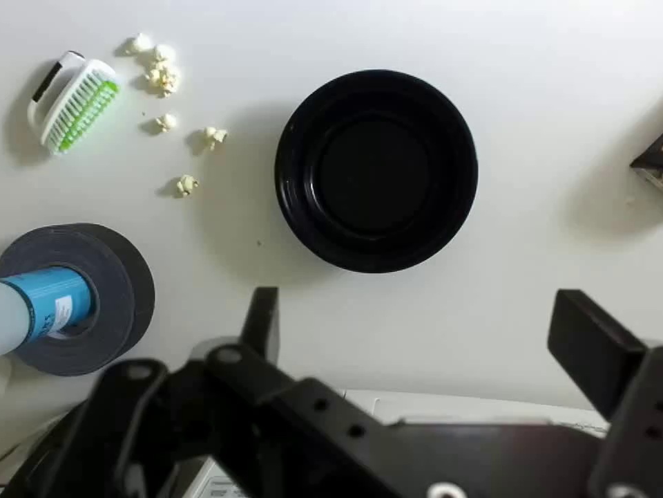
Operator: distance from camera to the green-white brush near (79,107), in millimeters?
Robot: 488mm
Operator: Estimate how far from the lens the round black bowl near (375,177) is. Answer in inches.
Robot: 20in
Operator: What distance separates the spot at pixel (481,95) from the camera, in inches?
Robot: 19in
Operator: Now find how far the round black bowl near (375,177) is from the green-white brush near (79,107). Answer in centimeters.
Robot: 30cm
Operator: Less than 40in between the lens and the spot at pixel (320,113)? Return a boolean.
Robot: true
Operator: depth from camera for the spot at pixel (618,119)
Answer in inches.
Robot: 19in
